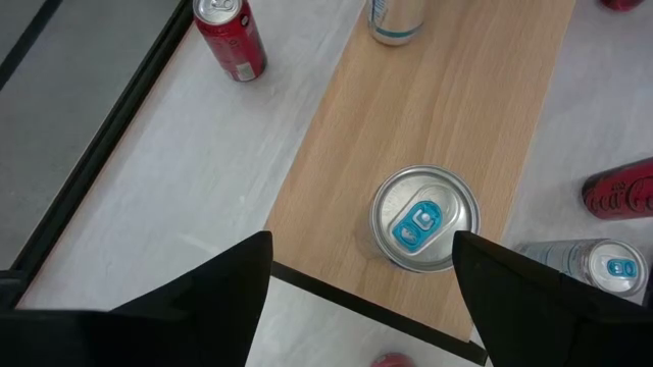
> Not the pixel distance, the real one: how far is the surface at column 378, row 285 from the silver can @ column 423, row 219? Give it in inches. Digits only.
5.4
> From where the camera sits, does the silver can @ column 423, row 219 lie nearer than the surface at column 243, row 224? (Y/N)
Y
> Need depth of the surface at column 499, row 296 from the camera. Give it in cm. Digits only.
8.0
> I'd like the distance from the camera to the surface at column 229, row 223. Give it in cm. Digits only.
43.4
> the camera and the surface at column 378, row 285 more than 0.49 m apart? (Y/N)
N
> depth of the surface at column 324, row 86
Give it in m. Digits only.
0.470
